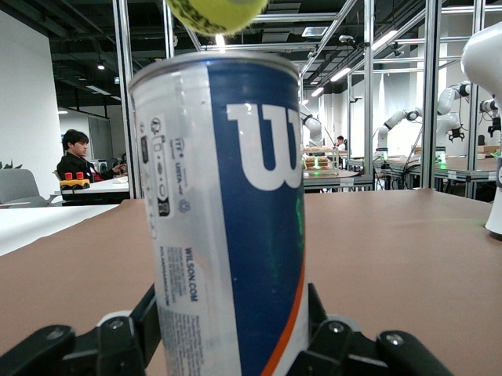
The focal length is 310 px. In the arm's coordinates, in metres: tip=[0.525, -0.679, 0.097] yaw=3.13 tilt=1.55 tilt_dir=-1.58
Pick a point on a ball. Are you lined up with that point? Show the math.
Ball: at (217, 12)
Where the gripper would land, going straight down: below the image
Offset right in the image ≈ 0.000 m
Offset up in the image ≈ 0.011 m
Image right, in the arm's axes = (cos(yaw), sin(yaw)) = (cos(3.13), sin(3.13)) = (-1.000, 0.012)
Image up, in the arm's axes = (-sin(yaw), cos(yaw)) = (-0.012, -1.000)
Move = offset right * image right + offset up * image up = 0.000 * (-1.000, 0.012) + 0.011 * (-0.012, -1.000) = (0.000, -0.011) m
Target = tip + move = (0.525, -0.679) + (0.000, -0.011) = (0.525, -0.690) m
Length of the move = sqrt(0.000^2 + (-0.011)^2) = 0.011 m
Lined up (within 0.02 m)? 0.011 < 0.02, so yes
